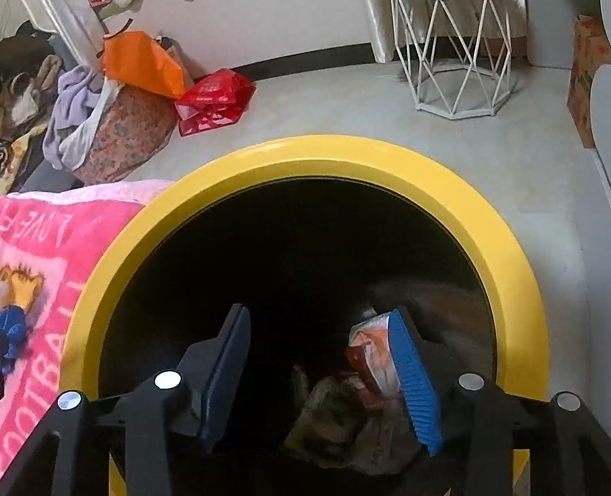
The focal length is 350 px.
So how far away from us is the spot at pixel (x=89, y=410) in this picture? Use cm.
It's roughly 6.5 centimeters from the lens.
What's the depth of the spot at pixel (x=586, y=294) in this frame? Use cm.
52.5 centimeters from the camera.
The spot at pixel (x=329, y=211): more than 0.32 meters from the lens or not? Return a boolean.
false
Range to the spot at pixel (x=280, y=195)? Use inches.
Maybe 9.4 inches.
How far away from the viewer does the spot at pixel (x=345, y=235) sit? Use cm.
Looks like 24.7 centimeters.
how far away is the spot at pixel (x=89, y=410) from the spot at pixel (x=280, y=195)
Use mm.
Close to 193 millimeters.
